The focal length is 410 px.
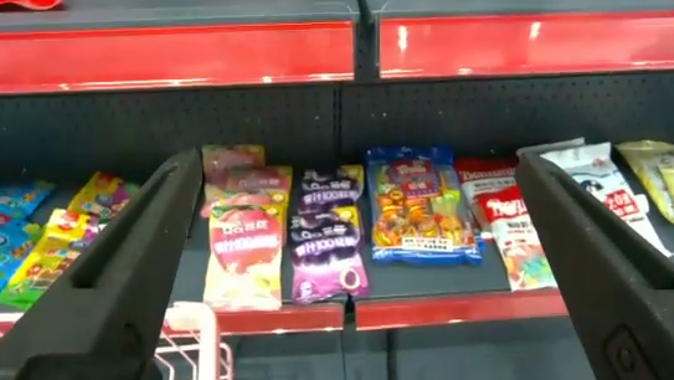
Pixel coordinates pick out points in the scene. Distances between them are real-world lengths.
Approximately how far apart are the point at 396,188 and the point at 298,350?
0.499m

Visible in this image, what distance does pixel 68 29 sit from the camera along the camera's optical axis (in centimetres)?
26.5

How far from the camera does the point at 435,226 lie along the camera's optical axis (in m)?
0.628

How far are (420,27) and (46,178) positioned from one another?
2.547ft

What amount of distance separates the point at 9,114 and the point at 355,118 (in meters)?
0.579

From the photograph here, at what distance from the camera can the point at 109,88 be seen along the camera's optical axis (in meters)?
0.281

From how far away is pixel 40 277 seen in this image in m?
0.592

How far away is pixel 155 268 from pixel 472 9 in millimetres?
256

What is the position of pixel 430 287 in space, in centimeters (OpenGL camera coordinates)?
(13.7, -14.3, -59.2)

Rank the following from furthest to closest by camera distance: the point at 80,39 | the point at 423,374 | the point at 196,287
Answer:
the point at 423,374 > the point at 196,287 > the point at 80,39

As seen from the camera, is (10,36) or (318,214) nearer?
(10,36)

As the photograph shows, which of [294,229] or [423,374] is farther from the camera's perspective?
[423,374]

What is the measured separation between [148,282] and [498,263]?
0.613 meters

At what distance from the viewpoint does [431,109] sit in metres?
0.708

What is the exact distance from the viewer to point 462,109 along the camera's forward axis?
713 mm

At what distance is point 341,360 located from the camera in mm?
931

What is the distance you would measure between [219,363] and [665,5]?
41.2 centimetres

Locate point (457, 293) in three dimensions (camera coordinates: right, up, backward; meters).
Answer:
(0.175, -0.150, -0.586)

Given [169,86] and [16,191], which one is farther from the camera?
[16,191]

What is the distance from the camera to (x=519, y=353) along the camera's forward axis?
0.948 m

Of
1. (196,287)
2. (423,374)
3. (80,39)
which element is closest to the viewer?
(80,39)

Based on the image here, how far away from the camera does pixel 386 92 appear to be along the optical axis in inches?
26.53

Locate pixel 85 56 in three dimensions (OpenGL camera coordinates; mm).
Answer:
(-172, 91, -270)
